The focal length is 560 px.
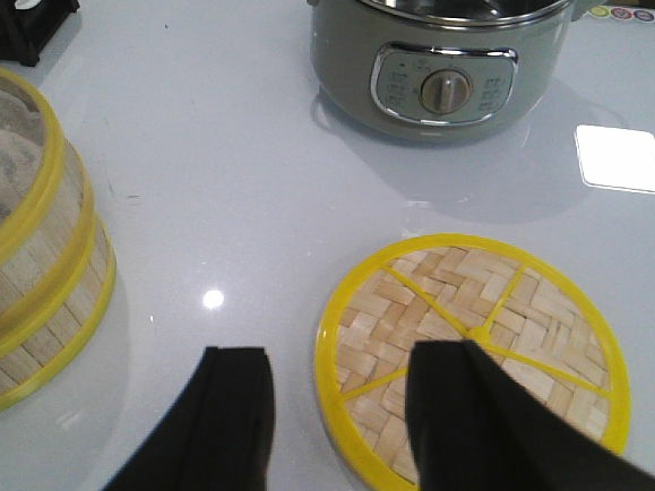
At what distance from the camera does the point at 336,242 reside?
478 mm

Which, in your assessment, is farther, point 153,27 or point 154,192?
point 153,27

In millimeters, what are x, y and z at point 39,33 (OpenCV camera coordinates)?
(-317, -233, 614)

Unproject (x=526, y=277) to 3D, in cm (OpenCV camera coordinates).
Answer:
(15.4, 2.5, 43.2)

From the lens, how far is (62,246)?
363 millimetres

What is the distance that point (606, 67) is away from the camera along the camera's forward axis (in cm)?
63.5

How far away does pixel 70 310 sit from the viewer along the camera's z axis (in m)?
0.39

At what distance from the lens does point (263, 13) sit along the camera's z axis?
0.68 m

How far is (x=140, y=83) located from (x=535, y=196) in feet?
1.38

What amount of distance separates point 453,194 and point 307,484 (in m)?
0.28

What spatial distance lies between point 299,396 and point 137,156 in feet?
0.93

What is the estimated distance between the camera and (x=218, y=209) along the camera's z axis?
0.50 m

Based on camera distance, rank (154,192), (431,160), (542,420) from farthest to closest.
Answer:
(431,160) > (154,192) > (542,420)

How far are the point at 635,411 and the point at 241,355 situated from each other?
0.39m

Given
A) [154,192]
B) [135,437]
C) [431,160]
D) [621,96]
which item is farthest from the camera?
[621,96]

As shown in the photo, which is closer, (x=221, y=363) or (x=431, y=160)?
(x=221, y=363)

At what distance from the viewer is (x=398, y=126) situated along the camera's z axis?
0.51 meters

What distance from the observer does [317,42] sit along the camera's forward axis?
20.72 inches

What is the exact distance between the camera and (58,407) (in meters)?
0.39

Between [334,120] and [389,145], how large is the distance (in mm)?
65

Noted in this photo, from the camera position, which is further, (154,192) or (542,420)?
(154,192)

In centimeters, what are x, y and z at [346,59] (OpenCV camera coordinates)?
(1.7, -16.6, 49.4)
